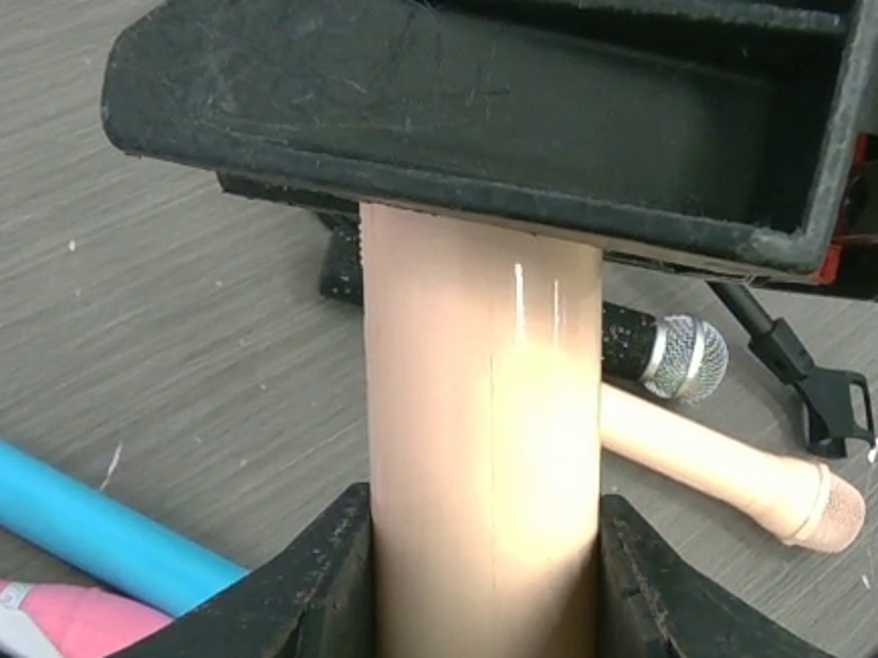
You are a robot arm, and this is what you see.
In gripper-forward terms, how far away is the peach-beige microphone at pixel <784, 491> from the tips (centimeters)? ~18.2 cm
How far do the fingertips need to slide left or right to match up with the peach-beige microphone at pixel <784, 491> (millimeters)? 158 mm right
